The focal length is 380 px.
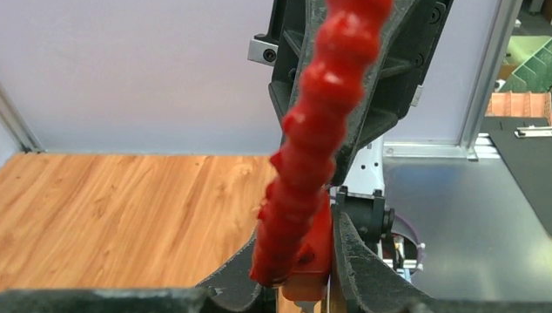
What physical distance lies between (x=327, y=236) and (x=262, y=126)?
0.745 m

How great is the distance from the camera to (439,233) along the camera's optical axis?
625mm

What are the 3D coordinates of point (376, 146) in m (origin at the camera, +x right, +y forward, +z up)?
(0.138, 0.507, 0.014)

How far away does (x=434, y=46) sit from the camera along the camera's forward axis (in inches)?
6.13

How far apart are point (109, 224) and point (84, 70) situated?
330mm

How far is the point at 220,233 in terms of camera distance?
0.676 meters

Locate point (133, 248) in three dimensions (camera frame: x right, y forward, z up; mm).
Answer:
(-243, 666, -160)

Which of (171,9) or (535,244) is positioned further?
(171,9)

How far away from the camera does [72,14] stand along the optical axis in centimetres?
74.3

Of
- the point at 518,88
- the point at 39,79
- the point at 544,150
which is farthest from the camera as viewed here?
the point at 518,88

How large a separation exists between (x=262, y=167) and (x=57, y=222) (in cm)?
39.6

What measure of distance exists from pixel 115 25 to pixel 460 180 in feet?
2.389

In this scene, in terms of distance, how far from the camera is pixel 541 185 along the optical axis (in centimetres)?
67.9

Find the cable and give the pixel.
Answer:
[320,109]

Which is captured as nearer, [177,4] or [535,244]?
[535,244]

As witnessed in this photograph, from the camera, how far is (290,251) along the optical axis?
6.4cm

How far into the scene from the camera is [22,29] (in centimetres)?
77.6

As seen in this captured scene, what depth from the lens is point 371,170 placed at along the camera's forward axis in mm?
502
